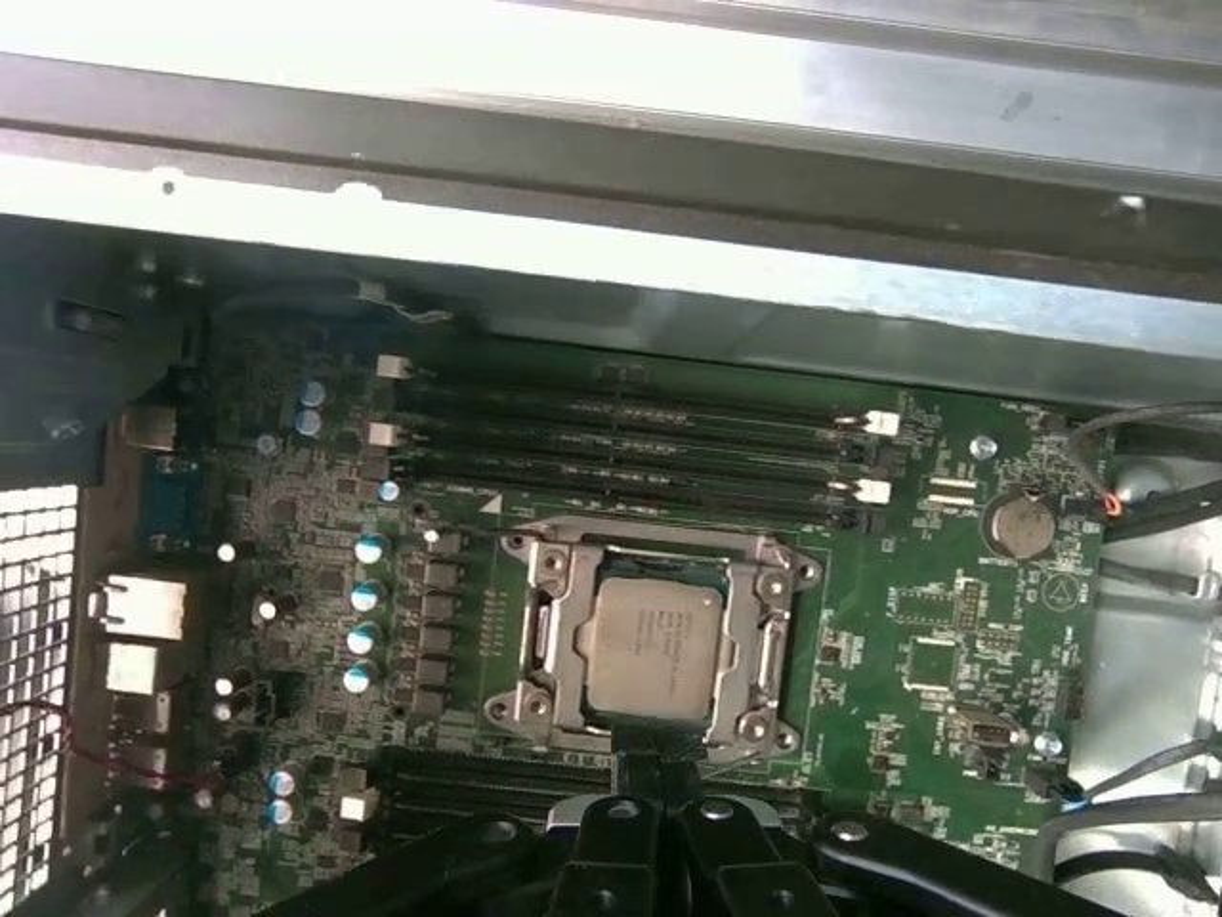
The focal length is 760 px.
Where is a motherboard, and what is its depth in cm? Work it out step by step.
Position in the image: (489, 545)
Edge pixels: (214, 617), (1096, 561)
Span in the image = √((1096 - 214)² + (617 - 561)²) = 884 px
Actual span ≈ 29.1 cm
Depth = focal length · actual span / span in the image = 760 · 29.1 / 884 = 25.0 cm
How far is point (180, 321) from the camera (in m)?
0.197
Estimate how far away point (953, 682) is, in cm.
25.0
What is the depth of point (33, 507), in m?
0.190
